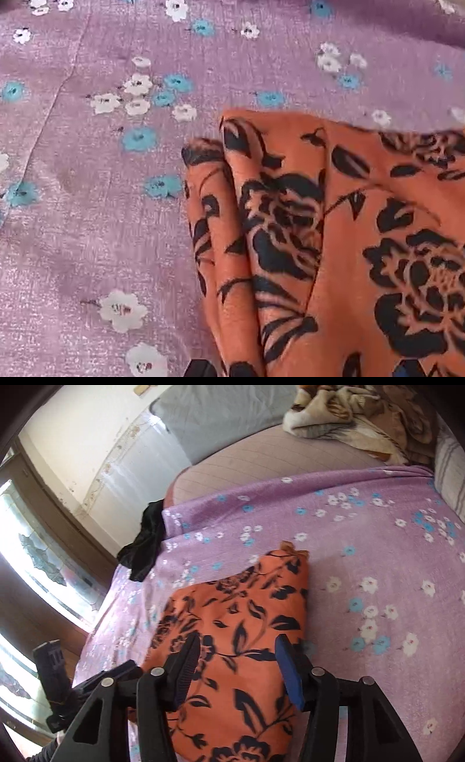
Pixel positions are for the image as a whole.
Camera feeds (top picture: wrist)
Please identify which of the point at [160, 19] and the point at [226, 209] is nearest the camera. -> the point at [226, 209]
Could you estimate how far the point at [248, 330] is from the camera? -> approximately 13.2 centimetres
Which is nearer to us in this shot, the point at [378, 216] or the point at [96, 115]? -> the point at [378, 216]
